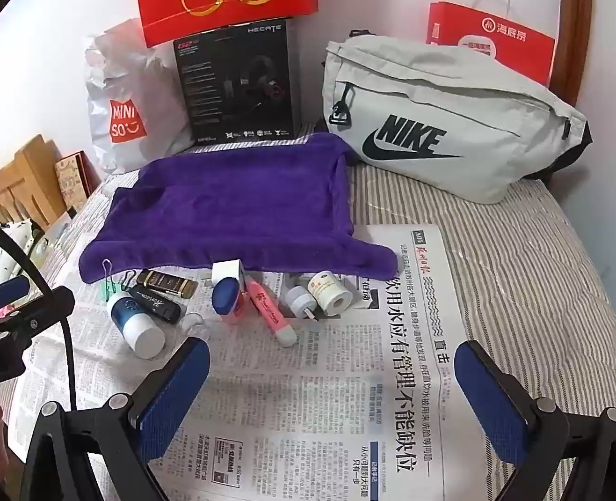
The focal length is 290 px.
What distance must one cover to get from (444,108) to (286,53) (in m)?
0.27

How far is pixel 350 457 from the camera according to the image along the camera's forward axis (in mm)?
170

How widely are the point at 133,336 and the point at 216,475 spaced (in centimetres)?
13.9

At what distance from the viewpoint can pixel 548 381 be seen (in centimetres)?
17.7

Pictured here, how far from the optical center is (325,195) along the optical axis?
1.226 ft

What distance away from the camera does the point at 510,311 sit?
23.8 centimetres

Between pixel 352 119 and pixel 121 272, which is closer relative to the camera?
pixel 121 272

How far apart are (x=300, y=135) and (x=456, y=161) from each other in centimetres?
31.1

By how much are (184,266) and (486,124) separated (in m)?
0.41

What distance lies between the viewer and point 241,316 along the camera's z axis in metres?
0.26

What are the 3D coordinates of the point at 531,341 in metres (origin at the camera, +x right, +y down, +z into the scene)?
(0.217, 0.088, 0.209)

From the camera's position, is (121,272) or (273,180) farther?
(273,180)

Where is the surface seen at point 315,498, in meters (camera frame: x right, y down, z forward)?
(0.001, 0.177, 0.150)

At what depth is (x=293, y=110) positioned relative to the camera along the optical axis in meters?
0.48

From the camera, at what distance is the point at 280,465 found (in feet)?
0.56

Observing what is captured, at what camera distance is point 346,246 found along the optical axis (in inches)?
10.63

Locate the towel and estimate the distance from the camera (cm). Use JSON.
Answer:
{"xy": [233, 206], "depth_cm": 37.8}

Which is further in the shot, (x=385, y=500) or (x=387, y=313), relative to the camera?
(x=387, y=313)
